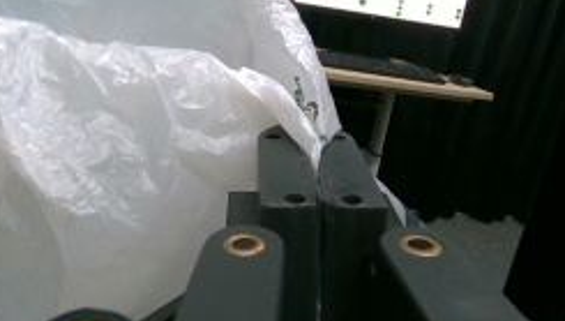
depth of the spot at pixel (x=540, y=116)
Roughly is fine. Reply in plain English.

I'd say 235 cm.

Of the spot at pixel (x=47, y=63) and the spot at pixel (x=365, y=107), which is a longer way from the camera? Reply in plain English.

The spot at pixel (x=365, y=107) is deeper.

20 cm — is the spot at pixel (x=254, y=100) closer than that to the camera? (yes/no)

yes

Based on this photo, what's the distance between the spot at pixel (x=254, y=100) and the spot at pixel (x=418, y=12)? Roughly is fine. Reply in plain English.

It's about 170 cm.

